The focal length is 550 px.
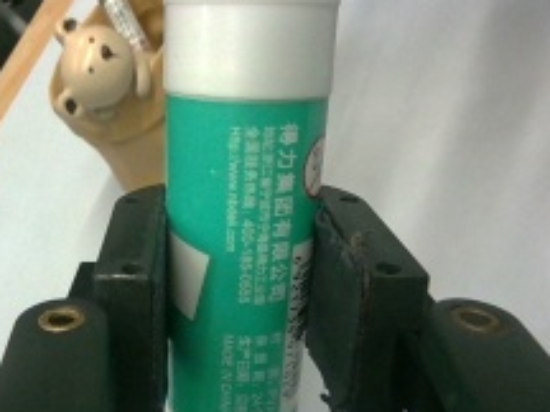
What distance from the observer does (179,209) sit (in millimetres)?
90

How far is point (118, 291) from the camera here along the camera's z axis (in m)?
0.073

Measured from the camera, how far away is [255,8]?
0.260 ft

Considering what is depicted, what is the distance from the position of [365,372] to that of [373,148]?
0.162 metres

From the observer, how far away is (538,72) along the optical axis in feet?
0.713

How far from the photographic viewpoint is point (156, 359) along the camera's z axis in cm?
7.8

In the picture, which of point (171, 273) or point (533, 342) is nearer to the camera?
point (533, 342)

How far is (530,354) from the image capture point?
70 mm

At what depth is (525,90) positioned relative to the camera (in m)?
0.216

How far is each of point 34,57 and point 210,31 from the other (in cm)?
44.9

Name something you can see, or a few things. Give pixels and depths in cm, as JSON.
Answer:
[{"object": "glue stick", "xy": [243, 202], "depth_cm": 8.5}]

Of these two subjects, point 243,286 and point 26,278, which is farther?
point 26,278

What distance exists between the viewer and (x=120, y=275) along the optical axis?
7.3 centimetres

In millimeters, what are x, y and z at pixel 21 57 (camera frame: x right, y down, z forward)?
(-233, -138, 480)

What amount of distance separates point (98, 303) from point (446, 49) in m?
0.206

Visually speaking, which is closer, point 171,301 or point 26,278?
point 171,301

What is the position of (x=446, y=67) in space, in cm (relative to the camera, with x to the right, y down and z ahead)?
(6.7, -5.6, 23.6)

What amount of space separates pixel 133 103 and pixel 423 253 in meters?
0.115
